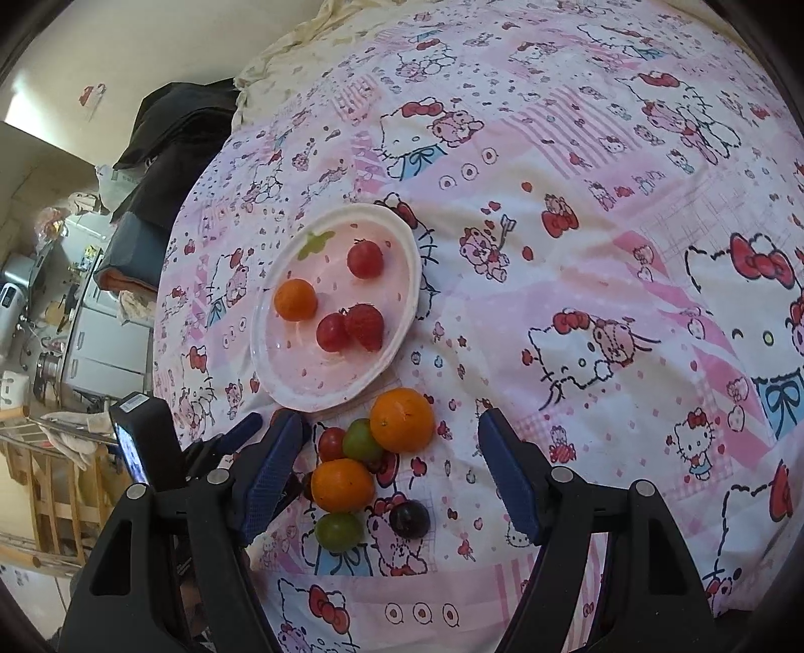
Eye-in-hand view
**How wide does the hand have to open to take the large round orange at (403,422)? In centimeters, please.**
4.2 cm or so.

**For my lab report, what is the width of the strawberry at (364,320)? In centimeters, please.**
I'd estimate 3.1 cm.

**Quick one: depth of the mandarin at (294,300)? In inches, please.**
Around 11.2 in.

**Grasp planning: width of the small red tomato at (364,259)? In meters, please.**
Roughly 0.032 m.

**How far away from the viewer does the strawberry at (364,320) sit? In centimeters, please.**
I'd estimate 24.0 cm.

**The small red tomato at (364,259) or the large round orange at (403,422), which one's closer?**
The closer one is the large round orange.

